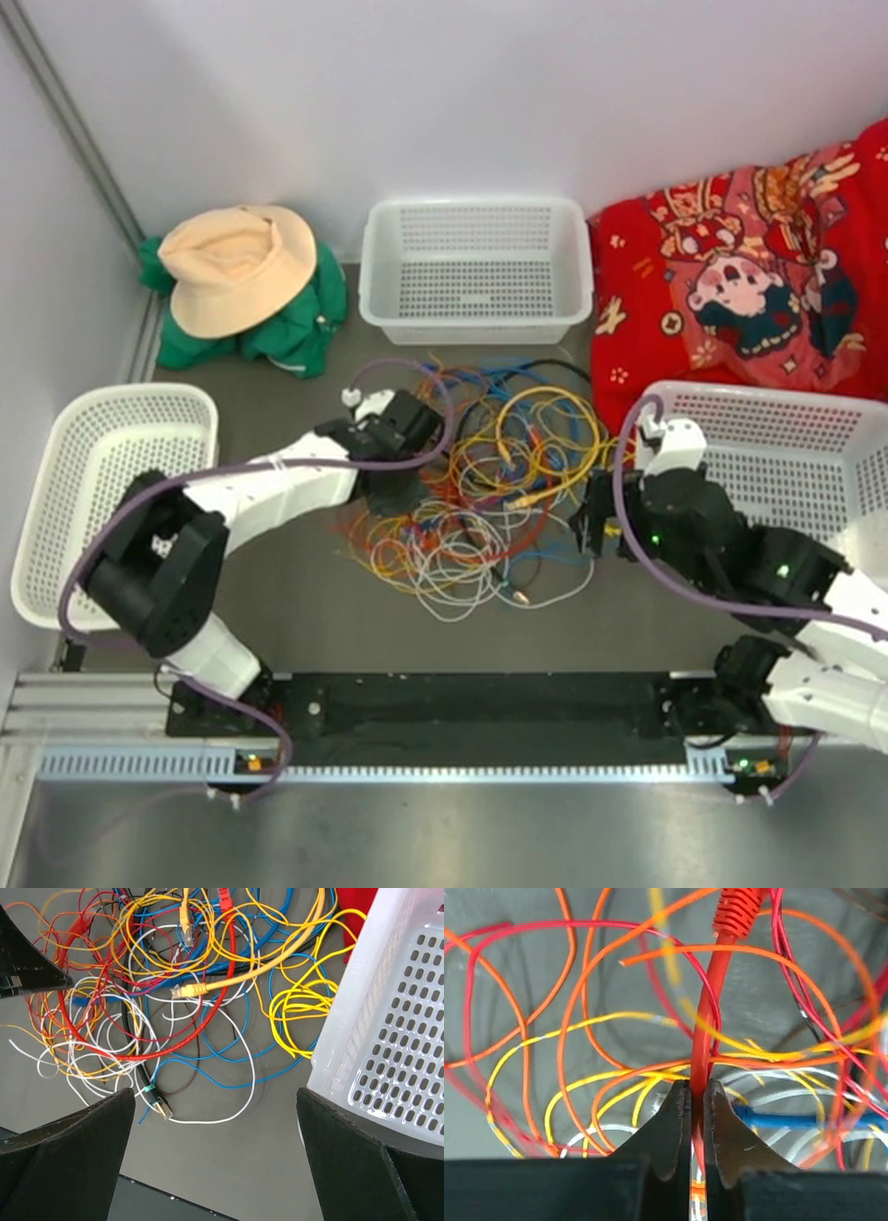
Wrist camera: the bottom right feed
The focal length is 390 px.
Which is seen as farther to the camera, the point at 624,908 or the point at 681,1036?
the point at 681,1036

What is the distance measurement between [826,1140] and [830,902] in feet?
0.36

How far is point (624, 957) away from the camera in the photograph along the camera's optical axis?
145 millimetres

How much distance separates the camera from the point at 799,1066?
164mm

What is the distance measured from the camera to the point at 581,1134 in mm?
182

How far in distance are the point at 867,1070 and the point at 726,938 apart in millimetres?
92

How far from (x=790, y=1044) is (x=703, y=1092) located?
0.191 feet

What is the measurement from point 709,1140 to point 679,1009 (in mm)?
77

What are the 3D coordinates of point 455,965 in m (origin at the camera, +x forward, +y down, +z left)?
(0.144, -0.032, 0.075)

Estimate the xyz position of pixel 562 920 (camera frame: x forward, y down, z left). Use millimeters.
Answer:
(138, -47, 36)

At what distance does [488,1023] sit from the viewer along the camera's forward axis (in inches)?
6.12

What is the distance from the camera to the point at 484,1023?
0.15 metres

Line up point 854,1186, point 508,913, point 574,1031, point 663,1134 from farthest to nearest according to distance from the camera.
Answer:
point 574,1031 → point 508,913 → point 663,1134 → point 854,1186

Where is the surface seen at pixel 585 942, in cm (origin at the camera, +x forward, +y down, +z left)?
(14.2, -4.0, 2.9)

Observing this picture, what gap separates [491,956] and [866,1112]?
16.9 centimetres

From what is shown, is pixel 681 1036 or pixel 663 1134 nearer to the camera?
pixel 663 1134

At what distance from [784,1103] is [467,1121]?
14.1cm

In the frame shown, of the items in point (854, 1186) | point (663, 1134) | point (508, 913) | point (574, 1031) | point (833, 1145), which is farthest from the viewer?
point (833, 1145)

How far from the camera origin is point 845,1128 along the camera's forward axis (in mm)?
178

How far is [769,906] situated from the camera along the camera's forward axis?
0.454 ft

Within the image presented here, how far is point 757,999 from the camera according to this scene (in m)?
0.16

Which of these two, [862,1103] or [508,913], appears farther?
[862,1103]

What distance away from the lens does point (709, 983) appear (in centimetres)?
12.1
